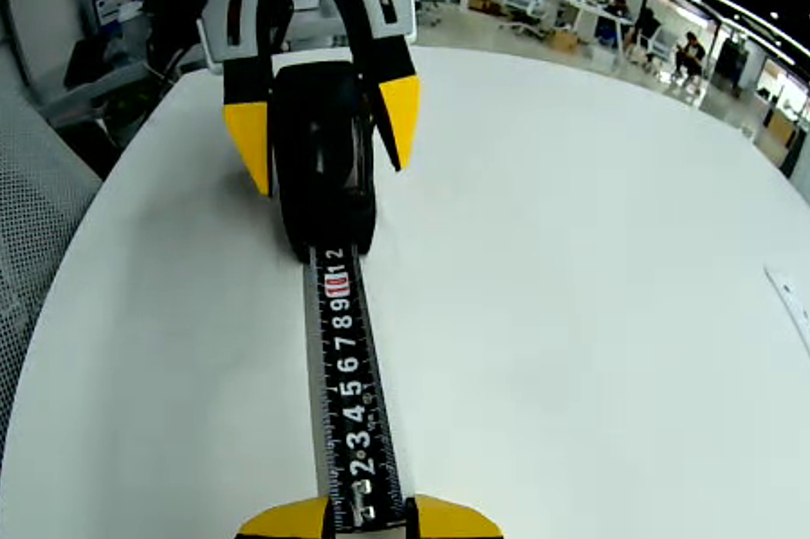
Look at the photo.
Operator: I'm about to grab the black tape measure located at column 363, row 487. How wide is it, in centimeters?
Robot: 2 cm
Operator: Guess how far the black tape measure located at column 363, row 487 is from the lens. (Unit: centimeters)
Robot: 12 cm
